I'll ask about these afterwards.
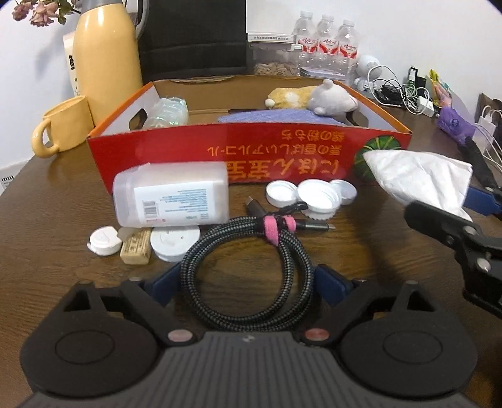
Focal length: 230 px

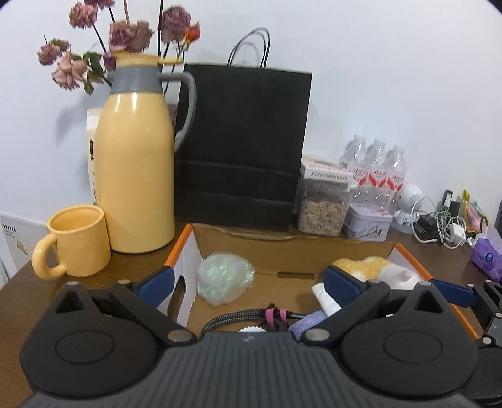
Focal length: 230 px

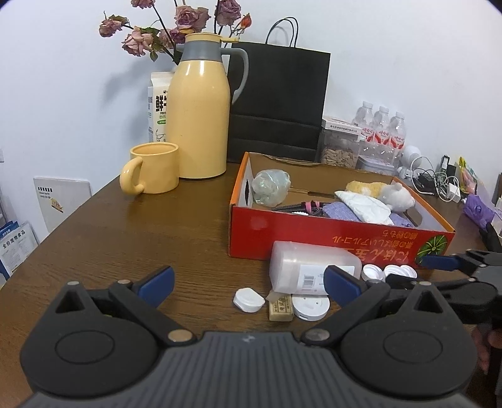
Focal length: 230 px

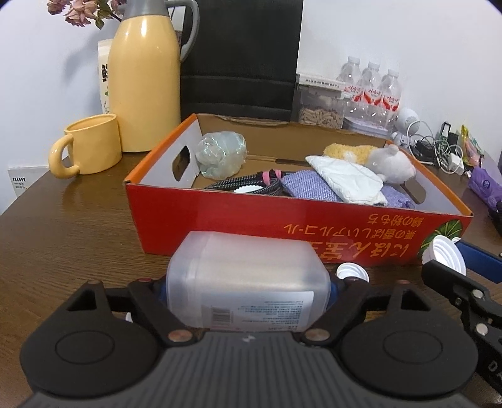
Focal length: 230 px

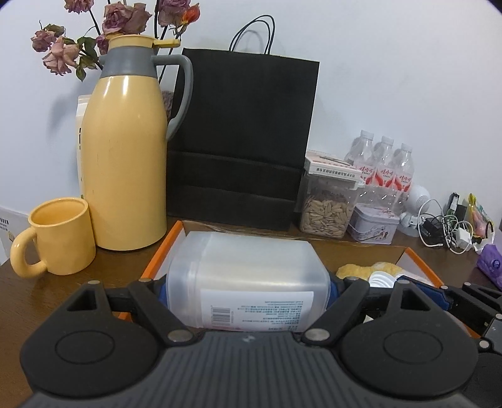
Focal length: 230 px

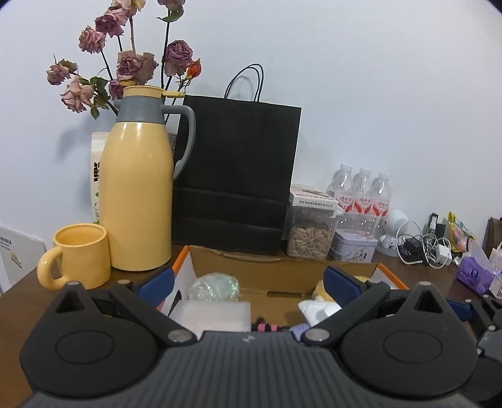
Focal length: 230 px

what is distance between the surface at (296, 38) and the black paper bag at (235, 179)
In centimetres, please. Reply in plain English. Just about 42.4 centimeters.
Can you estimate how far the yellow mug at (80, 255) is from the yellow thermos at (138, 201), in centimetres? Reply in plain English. Straight line: 12.6 centimeters.
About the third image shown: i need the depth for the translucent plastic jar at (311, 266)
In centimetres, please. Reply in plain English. It's about 19.8 centimeters away.
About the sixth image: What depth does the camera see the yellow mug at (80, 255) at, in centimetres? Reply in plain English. 26.6 centimeters from the camera.
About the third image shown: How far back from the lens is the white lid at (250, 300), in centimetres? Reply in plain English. It's roughly 20.8 centimeters from the lens.
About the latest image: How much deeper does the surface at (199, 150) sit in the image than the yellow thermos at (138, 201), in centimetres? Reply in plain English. By about 13.2 centimeters.
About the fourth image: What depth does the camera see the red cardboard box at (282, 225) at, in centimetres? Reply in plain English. 16.4 centimeters, roughly.
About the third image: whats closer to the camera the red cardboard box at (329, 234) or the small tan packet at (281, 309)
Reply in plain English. The small tan packet is closest.
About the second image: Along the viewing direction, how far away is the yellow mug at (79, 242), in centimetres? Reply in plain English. 25.1 centimeters from the camera.
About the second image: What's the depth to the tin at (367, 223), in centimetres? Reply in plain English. I'd estimate 46.9 centimeters.
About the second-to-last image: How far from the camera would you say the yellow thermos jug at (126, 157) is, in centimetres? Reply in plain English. About 26.9 centimeters from the camera.
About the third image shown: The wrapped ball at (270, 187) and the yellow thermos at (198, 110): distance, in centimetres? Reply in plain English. That's roughly 21.0 centimeters.
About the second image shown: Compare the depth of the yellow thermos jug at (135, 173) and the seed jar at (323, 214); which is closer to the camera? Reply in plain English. The yellow thermos jug sits closer.
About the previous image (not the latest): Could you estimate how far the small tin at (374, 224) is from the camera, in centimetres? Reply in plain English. I'd estimate 43.5 centimeters.
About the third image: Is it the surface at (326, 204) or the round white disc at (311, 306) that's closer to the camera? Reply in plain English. The round white disc at (311, 306), I think.
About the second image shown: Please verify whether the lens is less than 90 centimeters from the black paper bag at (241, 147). yep
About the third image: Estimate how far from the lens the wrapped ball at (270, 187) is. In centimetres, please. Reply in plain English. The camera is 37.9 centimeters from the wrapped ball at (270, 187).
